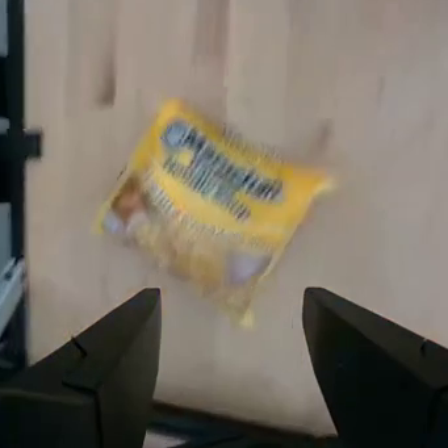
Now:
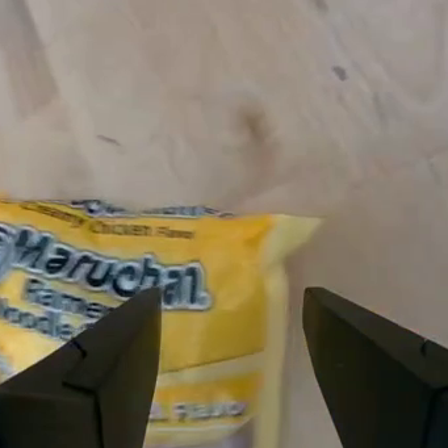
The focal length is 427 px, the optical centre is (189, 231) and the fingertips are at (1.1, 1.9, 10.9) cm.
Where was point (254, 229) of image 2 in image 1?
[311, 179]
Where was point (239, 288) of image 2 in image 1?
[296, 203]
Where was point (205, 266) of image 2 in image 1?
[284, 185]
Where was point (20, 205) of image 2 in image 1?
[194, 115]
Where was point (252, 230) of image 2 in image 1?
[310, 179]
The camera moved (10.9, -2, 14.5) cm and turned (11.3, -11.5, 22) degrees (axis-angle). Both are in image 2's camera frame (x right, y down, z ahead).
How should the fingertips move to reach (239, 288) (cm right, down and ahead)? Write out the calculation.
Match in image 1: (296, 203)
Lens distortion: small
Corrected for the turn = (296, 203) rotated by (-11.3, 11.5, -22) degrees = (387, 229)
Shift in x = 387 - 239 = 148 px
Pixels from centre = 387 - 189 = 198 px
Depth = (focal length * move right - pixels from centre * move ahead) / shift = (427 * 10.9 - 198 * 14.5) / 148 = (4654.3 - 2871) / 148 = 1783.3 / 148 = 12.0 cm
Right of the camera = (x - centre x) * depth / focal length = (239 - 189) * 12.0 / 427 = 1.4 cm
Down from the camera = (y - centre y) * depth / focal length = (288 - 231) * 12.0 / 427 = 1.6 cm
Offset = (right, down, depth) - fingertips = (1.4, 1.6, 12.0) - (1.1, 1.9, 10.9) = (0.3, -0.3, 1.1) cm
Between the fingers? maybe
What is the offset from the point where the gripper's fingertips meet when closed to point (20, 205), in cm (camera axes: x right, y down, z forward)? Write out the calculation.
Match in image 1: (194, 115)
Lens distortion: small
Corrected for the turn = (194, 115) rotated by (-11.3, 11.5, -22) degrees = (250, 189)
Shift in x = 250 - 20 = 230 px
Pixels from centre = 250 - 189 = 61 px
Depth = (focal length * move right - pixels from centre * move ahead) / shift = (427 * 10.9 - 61 * 14.5) / 230 = (4654.3 - 884.5) / 230 = 3769.8 / 230 = 16.4 cm
Right of the camera = (x - centre x) * depth / focal length = (20 - 189) * 16.4 / 427 = -6.5 cm
Down from the camera = (y - centre y) * depth / focal length = (205 - 231) * 16.4 / 427 = -1.0 cm
Offset = (right, down, depth) - fingertips = (-6.5, -1.0, 16.4) - (1.1, 1.9, 10.9) = (-7.6, -2.9, 5.5) cm
Between the fingers? no
